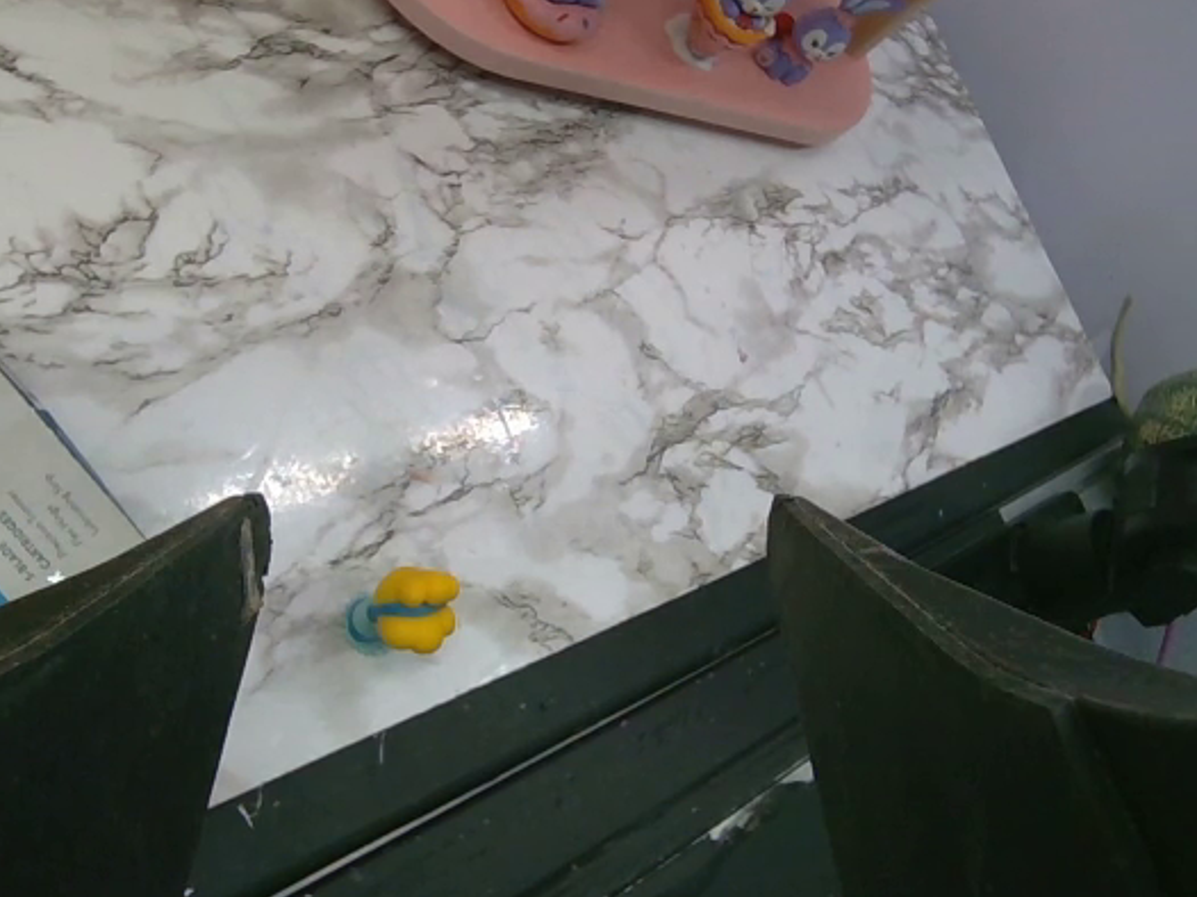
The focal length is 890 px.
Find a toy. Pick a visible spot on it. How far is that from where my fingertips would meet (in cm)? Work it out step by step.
Where the fingertips would meet: pixel (513, 522), depth ≈ 14.9 cm
Toy: pixel (406, 615), depth ≈ 31.2 cm
Ahead = object depth - fingertip depth = 31.2 - 14.9 = 16.3 cm
Right of the fingertips ≈ -4.5 cm
Down from the fingertips ≈ 5.4 cm
Total distance = sqrt(ahead^2 + right^2 + down^2) = sqrt(16.3^2 + (-4.5)^2 + 5.4^2) = 17.8 cm
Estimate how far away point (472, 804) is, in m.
0.350
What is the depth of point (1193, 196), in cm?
71.2
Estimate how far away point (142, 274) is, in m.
0.349
